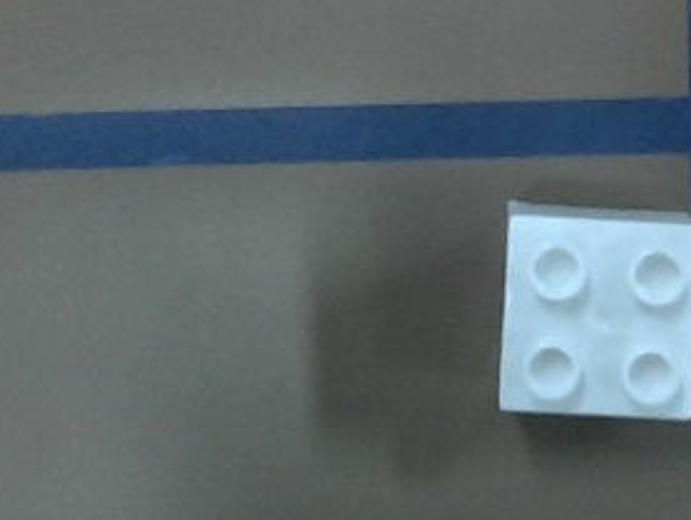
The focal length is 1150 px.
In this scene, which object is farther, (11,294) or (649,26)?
(11,294)

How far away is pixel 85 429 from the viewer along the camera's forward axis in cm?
21.6

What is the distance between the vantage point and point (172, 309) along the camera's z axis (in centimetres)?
21.1

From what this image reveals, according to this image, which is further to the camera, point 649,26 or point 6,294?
point 6,294

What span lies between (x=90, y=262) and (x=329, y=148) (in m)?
0.05

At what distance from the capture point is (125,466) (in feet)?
0.71

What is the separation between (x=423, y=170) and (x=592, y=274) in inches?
1.52

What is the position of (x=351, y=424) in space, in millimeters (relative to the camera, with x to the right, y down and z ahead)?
(1, 29, 209)

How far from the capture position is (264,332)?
20.9cm

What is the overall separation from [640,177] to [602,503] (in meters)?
0.06

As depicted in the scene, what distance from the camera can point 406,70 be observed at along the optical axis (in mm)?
200

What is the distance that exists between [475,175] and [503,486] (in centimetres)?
5.6

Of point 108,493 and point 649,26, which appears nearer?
point 649,26

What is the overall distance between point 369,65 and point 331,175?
0.02 meters

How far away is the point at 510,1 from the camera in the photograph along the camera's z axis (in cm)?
19.6

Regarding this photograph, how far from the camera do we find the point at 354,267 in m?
0.21

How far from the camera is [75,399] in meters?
0.21

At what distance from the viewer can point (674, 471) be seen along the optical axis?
0.663ft

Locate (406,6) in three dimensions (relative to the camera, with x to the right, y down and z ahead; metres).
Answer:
(0.011, -0.044, 0.199)

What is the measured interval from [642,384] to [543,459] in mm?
33

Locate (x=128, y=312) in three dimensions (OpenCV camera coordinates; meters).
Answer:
(-0.038, 0.009, 0.212)
